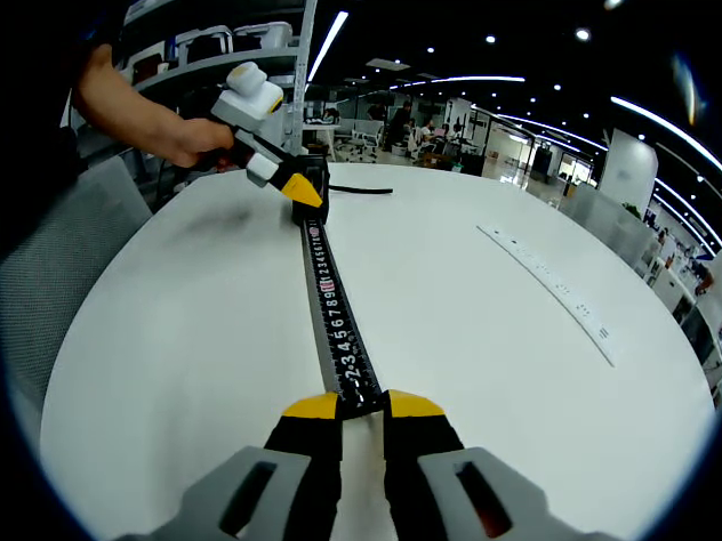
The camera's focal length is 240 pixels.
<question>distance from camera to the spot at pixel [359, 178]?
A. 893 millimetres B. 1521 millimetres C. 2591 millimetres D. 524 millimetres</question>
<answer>D</answer>
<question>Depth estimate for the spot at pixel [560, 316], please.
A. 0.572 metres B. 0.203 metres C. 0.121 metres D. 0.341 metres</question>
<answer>B</answer>
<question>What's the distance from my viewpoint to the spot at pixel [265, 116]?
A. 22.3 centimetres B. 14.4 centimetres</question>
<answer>A</answer>
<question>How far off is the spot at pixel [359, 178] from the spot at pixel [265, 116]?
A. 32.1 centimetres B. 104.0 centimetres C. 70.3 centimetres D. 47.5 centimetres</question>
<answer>A</answer>
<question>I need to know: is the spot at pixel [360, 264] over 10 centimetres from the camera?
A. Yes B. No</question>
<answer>A</answer>
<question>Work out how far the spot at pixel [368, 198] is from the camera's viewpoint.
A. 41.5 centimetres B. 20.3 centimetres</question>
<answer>A</answer>
